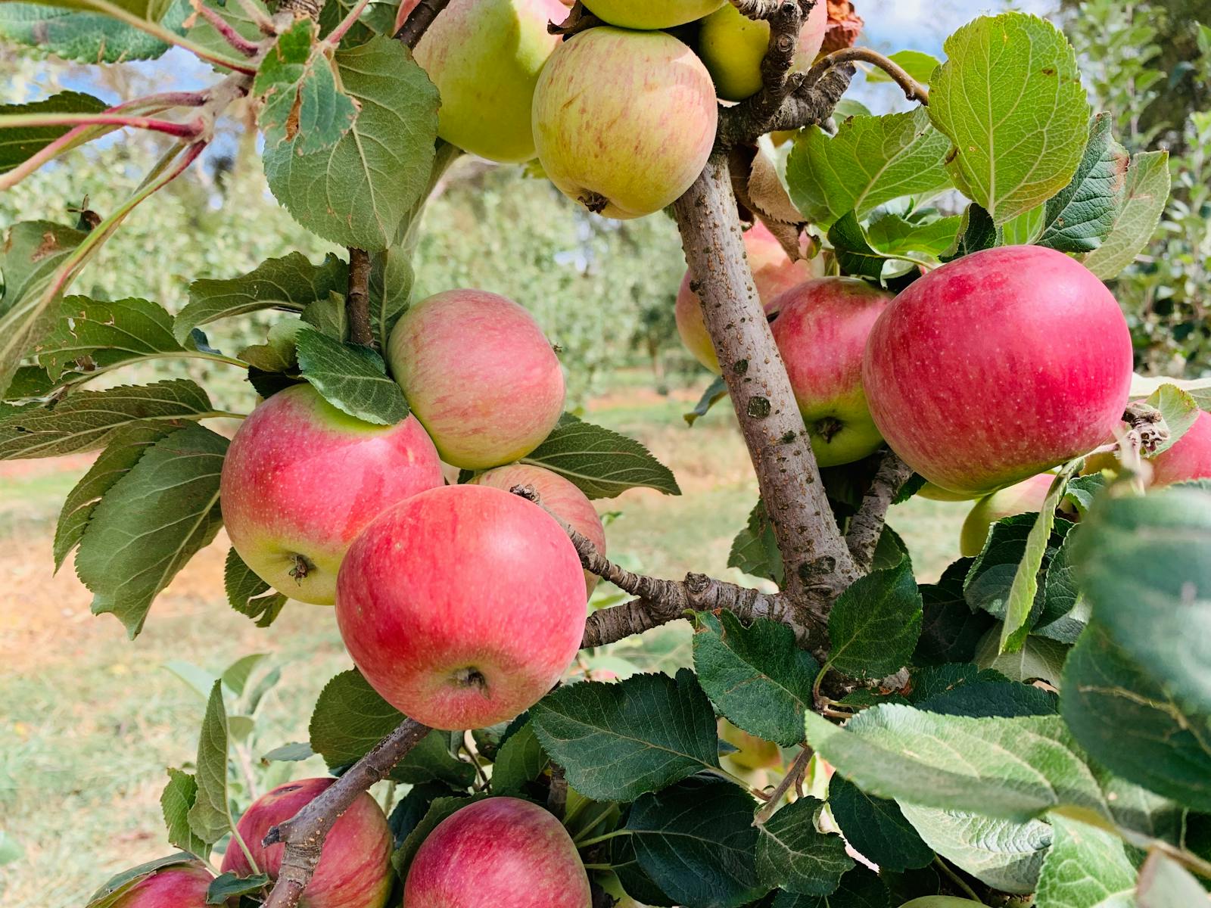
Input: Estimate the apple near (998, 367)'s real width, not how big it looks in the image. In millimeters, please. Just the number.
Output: 79
